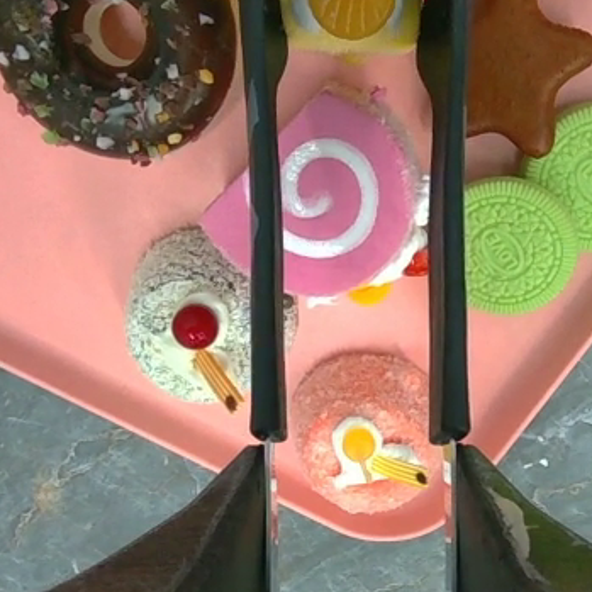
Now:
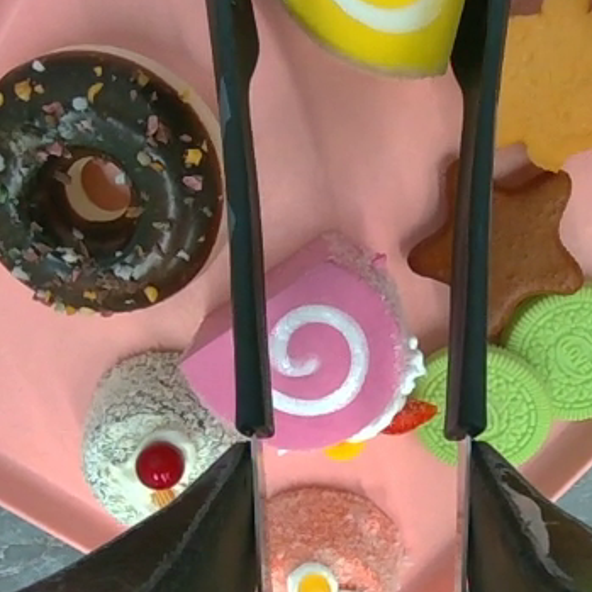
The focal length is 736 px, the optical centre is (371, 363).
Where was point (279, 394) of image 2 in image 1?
[296, 242]
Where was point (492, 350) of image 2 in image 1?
[510, 180]
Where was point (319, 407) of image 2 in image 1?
[337, 246]
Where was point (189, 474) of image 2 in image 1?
[224, 335]
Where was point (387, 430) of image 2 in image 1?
[409, 270]
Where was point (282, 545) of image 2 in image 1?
[325, 406]
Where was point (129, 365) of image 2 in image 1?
[161, 245]
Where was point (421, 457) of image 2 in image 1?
hidden
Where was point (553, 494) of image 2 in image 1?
out of view
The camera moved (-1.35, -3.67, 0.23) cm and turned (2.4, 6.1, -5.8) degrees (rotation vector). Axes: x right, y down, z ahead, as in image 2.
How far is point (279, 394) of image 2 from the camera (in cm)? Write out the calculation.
In image 1: (296, 242)
Lens distortion: small
Corrected for the turn = (296, 242) rotated by (-2.4, -6.1, 5.8) degrees = (228, 261)
Disparity in y = 261 - 394 = -133 px
Pixels from centre = 261 - 363 = -102 px
Depth = (focal length * move down - pixels from centre * move ahead) / disparity = (736 * (-3.67) - (-102) * 0.23) / (-133) = (-2701.12 - (-23.46)) / (-133) = -2677.66 / (-133) = 20.1 cm
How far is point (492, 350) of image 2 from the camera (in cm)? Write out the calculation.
In image 1: (510, 180)
Lens distortion: small
Corrected for the turn = (510, 180) rotated by (-2.4, -6.1, 5.8) degrees = (445, 226)
Disparity in y = 226 - 350 = -124 px
Pixels from centre = 226 - 363 = -137 px
Depth = (focal length * move down - pixels from centre * move ahead) / disparity = (736 * (-3.67) - (-137) * 0.23) / (-124) = (-2701.12 - (-31.51)) / (-124) = -2669.61 / (-124) = 21.5 cm
